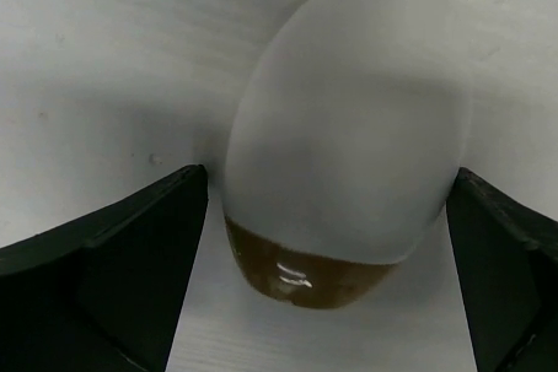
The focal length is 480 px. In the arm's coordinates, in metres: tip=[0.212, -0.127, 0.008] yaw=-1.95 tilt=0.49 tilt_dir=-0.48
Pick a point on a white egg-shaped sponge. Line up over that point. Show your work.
White egg-shaped sponge: at (350, 131)
Spot straight below the gripper: (323, 176)
Gap right in the picture ≈ 0.008 m
Gap up in the picture ≈ 0.017 m
Picture right, in the arm's axes = (cos(yaw), sin(yaw)) = (cos(-1.95), sin(-1.95)) = (-0.370, -0.929)
Picture up, in the arm's axes = (-sin(yaw), cos(yaw)) = (0.929, -0.370)
Move = gap right × picture right + gap up × picture up = 0.008 × (-0.370, -0.929) + 0.017 × (0.929, -0.370) = (0.013, -0.014) m
Target = tip + move = (0.212, -0.127) + (0.013, -0.014) = (0.225, -0.141) m
Distance to move = √(0.013² + (-0.014)²) = 0.019 m
Already lined up (within 0.02 m)? 0.019 < 0.02, so yes
